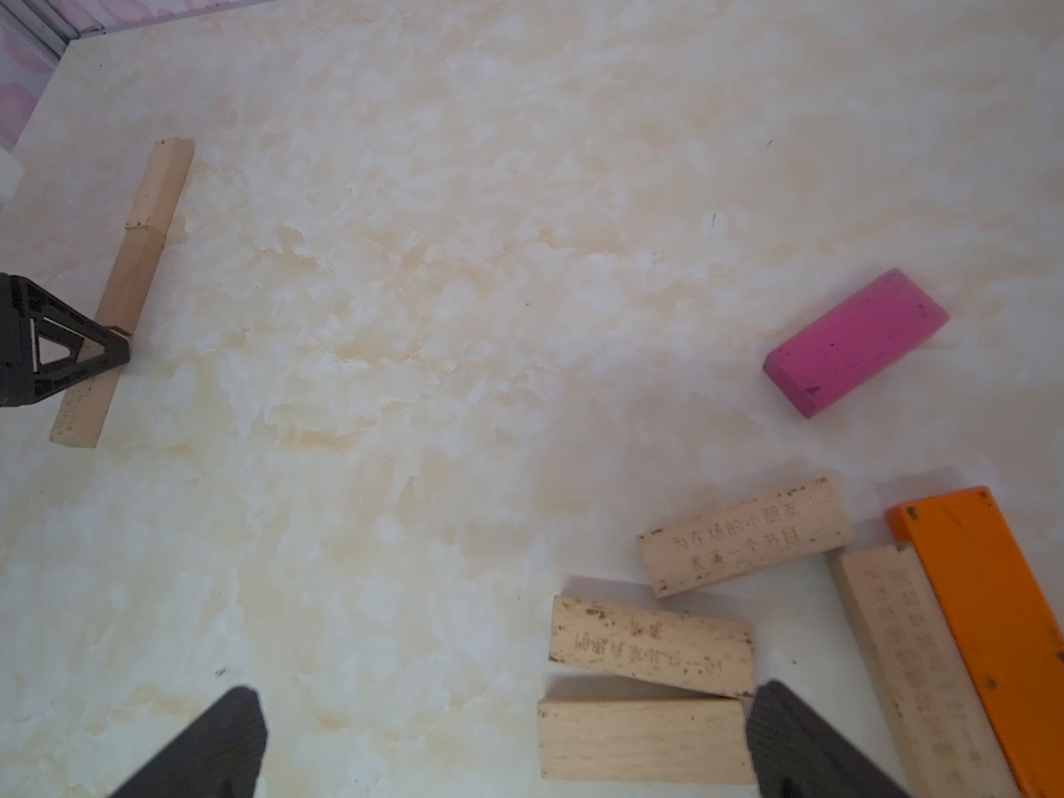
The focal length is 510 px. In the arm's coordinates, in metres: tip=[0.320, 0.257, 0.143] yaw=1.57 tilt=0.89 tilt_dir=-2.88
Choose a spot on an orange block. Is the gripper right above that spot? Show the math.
Orange block: at (1007, 646)
Where the gripper would land: (592, 679)
Gap right in the picture ≈ 0.137 m
Gap up in the picture ≈ 0.012 m
Picture right, in the arm's axes = (cos(yaw), sin(yaw)) = (cos(1.57), sin(1.57)) = (0.001, 1.000)
Picture up, in the arm's axes = (-sin(yaw), cos(yaw)) = (-1.000, 0.001)
Move = gap right × picture right + gap up × picture up = 0.137 × (0.001, 1.000) + 0.012 × (-1.000, 0.001) = (-0.012, 0.137) m
New position = tip + move = (0.320, 0.257) + (-0.012, 0.137) = (0.308, 0.394) m
Length of the move = √((-0.012)² + 0.137²) = 0.138 m
Lined up (within 0.02 m)? 0.138 ≥ 0.02, so no
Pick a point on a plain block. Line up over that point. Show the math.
Plain block: at (640, 729)
Where the gripper would land: (592, 679)
Gap right in the picture ≈ 0.019 m
Gap up in the picture ≈ -0.015 m
Picture right, in the arm's axes = (cos(yaw), sin(yaw)) = (cos(1.57), sin(1.57)) = (0.001, 1.000)
Picture up, in the arm's axes = (-sin(yaw), cos(yaw)) = (-1.000, 0.001)
Move = gap right × picture right + gap up × picture up = 0.019 × (0.001, 1.000) + (-0.015) × (-1.000, 0.001) = (0.015, 0.019) m
New position = tip + move = (0.320, 0.257) + (0.015, 0.019) = (0.335, 0.276) m
Length of the move = √(0.015² + 0.019²) = 0.024 m
Already lined up (within 0.02 m)? 0.024 ≥ 0.02, so no
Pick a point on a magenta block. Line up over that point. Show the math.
Magenta block: at (854, 342)
Where the gripper would land: (592, 679)
Gap right in the picture ≈ 0.116 m
Gap up in the picture ≈ 0.118 m
Picture right, in the arm's axes = (cos(yaw), sin(yaw)) = (cos(1.57), sin(1.57)) = (0.001, 1.000)
Picture up, in the arm's axes = (-sin(yaw), cos(yaw)) = (-1.000, 0.001)
Move = gap right × picture right + gap up × picture up = 0.116 × (0.001, 1.000) + 0.118 × (-1.000, 0.001) = (-0.118, 0.116) m
New position = tip + move = (0.320, 0.257) + (-0.118, 0.116) = (0.202, 0.373) m
Length of the move = √((-0.118)² + 0.116²) = 0.165 m
Already lined up (within 0.02 m)? 0.165 ≥ 0.02, so no
